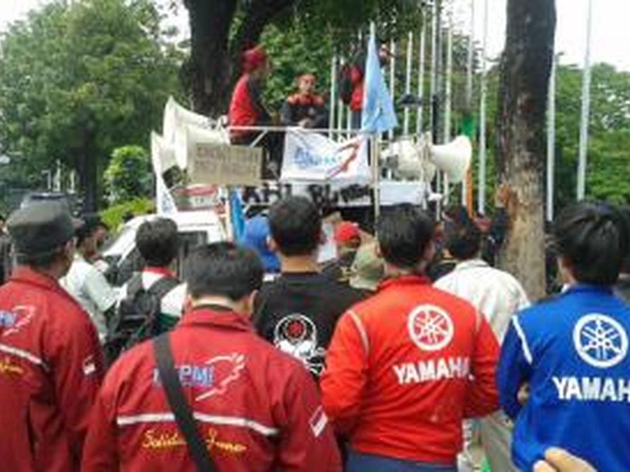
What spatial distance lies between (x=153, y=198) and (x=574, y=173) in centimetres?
3052

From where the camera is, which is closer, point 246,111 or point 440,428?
point 440,428

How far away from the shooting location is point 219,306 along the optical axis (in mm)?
3472

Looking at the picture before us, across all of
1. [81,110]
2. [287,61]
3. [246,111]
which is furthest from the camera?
[81,110]

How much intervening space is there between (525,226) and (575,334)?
492 cm

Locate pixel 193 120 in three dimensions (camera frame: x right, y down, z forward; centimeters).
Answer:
(-107, -102, 1033)

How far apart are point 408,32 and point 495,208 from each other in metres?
10.8

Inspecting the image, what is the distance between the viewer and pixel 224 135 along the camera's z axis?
33.8 feet

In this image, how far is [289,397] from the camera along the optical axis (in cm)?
333

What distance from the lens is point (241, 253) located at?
361 cm

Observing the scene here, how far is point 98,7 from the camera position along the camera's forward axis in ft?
159

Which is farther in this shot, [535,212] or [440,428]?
[535,212]

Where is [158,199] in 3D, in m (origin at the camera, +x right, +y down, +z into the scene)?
(-1.58, -0.37, 11.86)

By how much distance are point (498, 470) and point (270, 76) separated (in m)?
32.2

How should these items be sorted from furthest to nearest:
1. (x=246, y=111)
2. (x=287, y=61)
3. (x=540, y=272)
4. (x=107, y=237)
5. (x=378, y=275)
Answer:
(x=287, y=61), (x=107, y=237), (x=246, y=111), (x=540, y=272), (x=378, y=275)

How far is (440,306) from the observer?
4259mm

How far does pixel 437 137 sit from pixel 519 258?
11282 millimetres

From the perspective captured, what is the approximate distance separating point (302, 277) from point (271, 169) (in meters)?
6.27

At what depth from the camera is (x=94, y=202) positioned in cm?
4805

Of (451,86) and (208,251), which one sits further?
(451,86)

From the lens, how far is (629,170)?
54.8 metres

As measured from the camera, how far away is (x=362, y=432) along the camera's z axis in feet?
13.9

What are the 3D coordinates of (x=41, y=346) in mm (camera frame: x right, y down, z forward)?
(-994, 400, 4260)
